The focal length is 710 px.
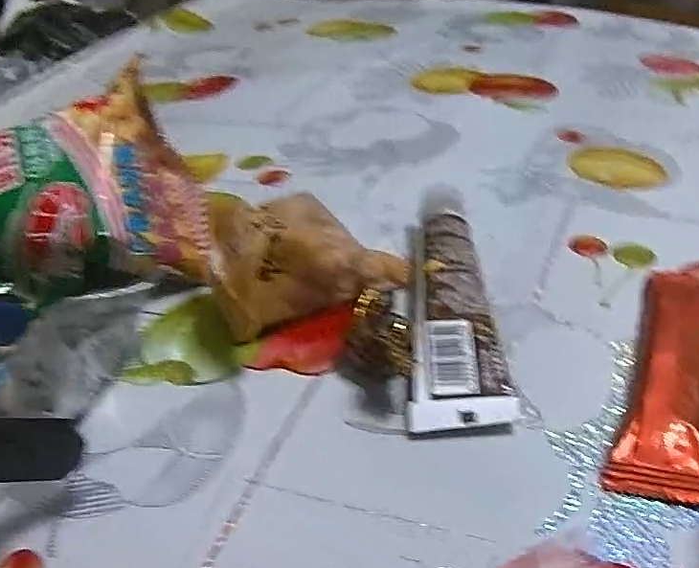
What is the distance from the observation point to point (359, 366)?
0.253 metres

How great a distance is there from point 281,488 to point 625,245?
0.189m

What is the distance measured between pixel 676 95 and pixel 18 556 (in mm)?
486

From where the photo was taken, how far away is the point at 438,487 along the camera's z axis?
0.204 metres

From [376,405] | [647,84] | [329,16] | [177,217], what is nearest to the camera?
[376,405]

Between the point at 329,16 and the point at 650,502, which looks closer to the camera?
the point at 650,502

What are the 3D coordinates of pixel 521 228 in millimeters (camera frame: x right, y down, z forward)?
(78, -26, 322)

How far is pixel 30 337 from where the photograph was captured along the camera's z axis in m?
0.240

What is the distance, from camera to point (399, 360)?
23.0 cm

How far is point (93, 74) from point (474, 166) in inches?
14.75

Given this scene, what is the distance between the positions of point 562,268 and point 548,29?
413 mm

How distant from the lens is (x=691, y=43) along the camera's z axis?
0.594 metres

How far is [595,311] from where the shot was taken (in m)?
0.267

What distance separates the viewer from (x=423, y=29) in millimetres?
627

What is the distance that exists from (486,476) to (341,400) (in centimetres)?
5.8

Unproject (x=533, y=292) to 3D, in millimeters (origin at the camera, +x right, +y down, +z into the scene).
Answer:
(73, 3, 280)

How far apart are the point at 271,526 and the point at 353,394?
0.059 m

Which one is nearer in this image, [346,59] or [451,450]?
[451,450]

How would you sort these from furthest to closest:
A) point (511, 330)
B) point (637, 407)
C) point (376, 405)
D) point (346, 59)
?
point (346, 59)
point (511, 330)
point (376, 405)
point (637, 407)

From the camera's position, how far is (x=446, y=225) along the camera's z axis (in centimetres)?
28.9

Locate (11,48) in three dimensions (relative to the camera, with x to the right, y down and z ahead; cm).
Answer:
(-31.0, -21.9, 56.9)

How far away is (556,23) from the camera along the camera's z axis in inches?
25.01
